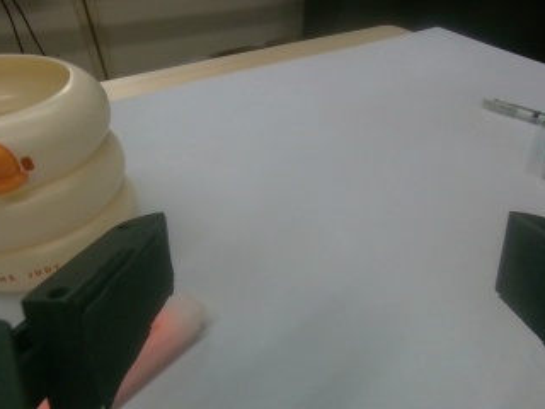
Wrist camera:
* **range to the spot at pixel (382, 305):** 205mm
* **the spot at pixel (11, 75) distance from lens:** 212mm
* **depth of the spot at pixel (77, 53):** 1300mm
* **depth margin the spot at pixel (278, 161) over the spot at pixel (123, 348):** 235mm
